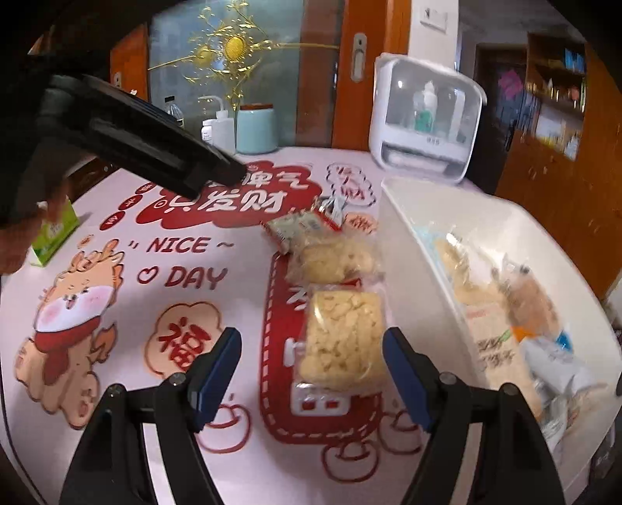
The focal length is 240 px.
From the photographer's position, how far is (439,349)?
12.2 centimetres

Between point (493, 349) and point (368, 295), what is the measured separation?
111mm

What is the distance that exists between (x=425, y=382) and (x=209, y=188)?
0.445 m

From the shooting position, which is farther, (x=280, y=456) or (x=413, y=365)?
(x=280, y=456)

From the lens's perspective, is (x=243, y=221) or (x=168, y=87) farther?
(x=168, y=87)

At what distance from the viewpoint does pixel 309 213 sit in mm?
309

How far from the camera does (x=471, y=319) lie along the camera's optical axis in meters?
0.150

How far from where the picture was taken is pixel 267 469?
0.112m

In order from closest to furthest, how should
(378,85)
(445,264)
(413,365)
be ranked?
(413,365), (445,264), (378,85)

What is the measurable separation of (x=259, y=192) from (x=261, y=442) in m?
0.366

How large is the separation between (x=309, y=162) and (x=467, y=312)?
47.7 centimetres

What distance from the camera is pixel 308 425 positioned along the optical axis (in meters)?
0.139

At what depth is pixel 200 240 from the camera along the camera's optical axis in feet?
0.928

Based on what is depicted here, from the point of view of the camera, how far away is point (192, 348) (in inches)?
6.90

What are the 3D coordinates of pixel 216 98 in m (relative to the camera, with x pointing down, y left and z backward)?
(-0.510, 0.287, -0.538)

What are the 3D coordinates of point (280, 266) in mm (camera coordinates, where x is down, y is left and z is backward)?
(-1, 33, -256)

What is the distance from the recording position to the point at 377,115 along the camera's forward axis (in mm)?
458
